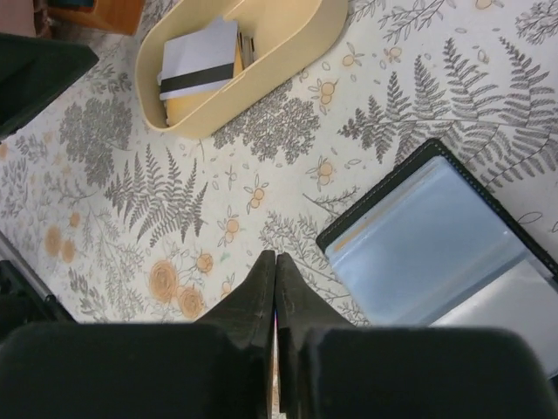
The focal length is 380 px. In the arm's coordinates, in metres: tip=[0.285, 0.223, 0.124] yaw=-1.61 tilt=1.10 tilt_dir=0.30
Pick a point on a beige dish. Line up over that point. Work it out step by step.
Beige dish: at (309, 17)
Spot straight below the gripper: (368, 259)
Gap right in the image ≈ -0.022 m
Gap up in the image ≈ 0.154 m
Image right, in the arm's axes = (cos(yaw), sin(yaw)) = (cos(-1.61), sin(-1.61)) = (-0.039, -0.999)
Image up, in the arm's axes = (-sin(yaw), cos(yaw)) = (0.999, -0.039)
Move = gap right · image right + gap up · image up = -0.022 · (-0.039, -0.999) + 0.154 · (0.999, -0.039) = (0.155, 0.016) m
Goal = tip + move = (0.285, 0.223) + (0.155, 0.016) = (0.440, 0.239) m
Distance to move = √(0.155² + 0.016²) = 0.156 m
Lined up before moving (within 0.02 m)? 0.156 ≥ 0.02, so no
